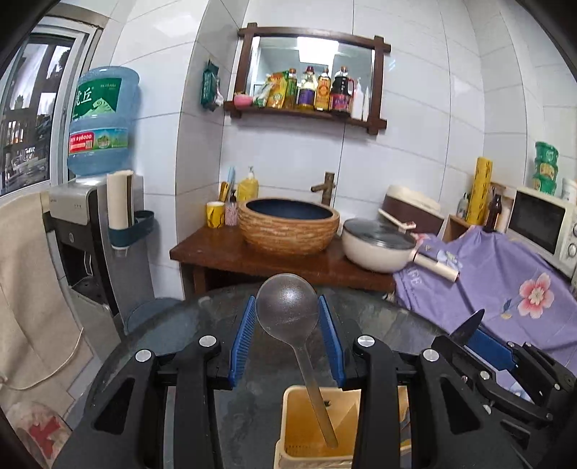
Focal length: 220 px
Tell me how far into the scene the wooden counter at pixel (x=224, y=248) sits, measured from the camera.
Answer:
0.772 m
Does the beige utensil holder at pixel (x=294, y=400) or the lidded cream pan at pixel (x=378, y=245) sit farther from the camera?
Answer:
The lidded cream pan
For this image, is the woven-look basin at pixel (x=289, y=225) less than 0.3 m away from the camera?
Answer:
No
